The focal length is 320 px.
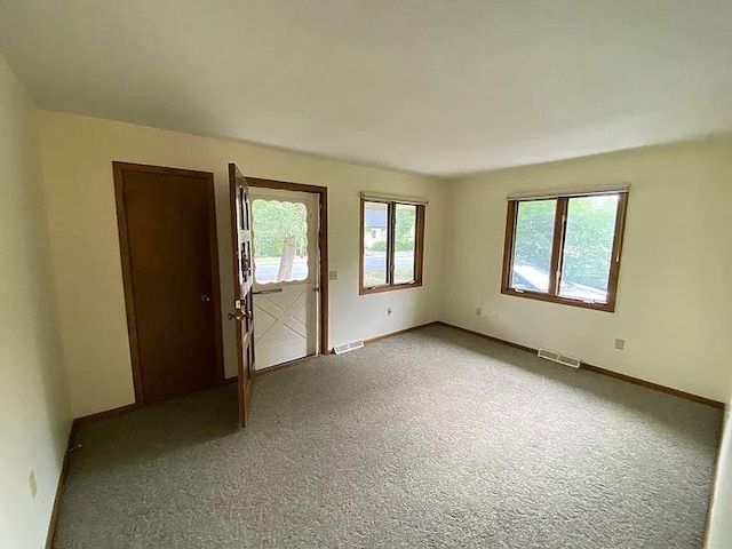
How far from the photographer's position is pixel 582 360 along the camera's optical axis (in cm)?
361

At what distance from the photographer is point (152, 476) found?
1956 mm

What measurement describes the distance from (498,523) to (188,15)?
8.76ft

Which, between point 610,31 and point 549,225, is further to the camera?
point 549,225

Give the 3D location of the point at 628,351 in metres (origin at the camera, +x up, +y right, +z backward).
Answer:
(-0.79, 2.70, -3.29)

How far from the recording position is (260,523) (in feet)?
5.44

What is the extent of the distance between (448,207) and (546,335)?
224 cm

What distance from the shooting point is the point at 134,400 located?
2.67m

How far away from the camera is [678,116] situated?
210 cm

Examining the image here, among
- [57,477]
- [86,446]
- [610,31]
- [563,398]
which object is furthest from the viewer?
[563,398]

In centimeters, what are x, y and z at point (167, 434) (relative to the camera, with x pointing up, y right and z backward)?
(-118, -147, -237)

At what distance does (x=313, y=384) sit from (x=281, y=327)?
0.76 m

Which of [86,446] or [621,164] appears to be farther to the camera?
[621,164]

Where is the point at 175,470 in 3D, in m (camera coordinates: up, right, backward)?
(-1.23, -1.19, -2.00)

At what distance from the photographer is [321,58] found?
1468 mm

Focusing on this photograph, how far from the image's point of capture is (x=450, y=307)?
506 cm

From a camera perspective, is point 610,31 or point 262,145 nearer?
point 610,31

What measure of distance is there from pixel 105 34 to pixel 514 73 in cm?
180

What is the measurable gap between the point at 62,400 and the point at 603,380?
4666 millimetres

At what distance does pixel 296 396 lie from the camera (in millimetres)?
2939

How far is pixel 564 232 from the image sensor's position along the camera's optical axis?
3.68 meters

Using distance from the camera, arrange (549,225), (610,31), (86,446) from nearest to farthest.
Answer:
(610,31) → (86,446) → (549,225)

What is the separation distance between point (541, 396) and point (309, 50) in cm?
324
